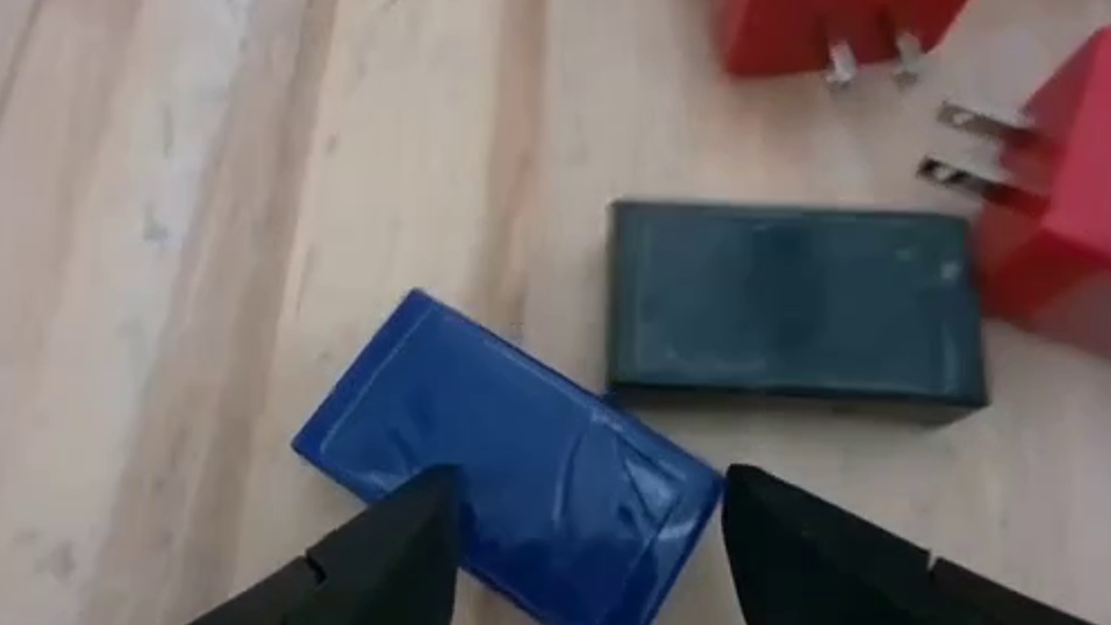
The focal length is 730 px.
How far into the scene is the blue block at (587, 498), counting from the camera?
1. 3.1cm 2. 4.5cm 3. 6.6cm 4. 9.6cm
4
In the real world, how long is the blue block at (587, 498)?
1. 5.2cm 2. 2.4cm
1
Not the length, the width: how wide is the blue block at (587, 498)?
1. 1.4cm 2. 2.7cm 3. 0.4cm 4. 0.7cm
2
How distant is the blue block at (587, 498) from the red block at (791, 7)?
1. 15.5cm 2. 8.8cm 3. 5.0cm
2
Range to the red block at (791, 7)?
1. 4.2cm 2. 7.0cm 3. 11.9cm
3
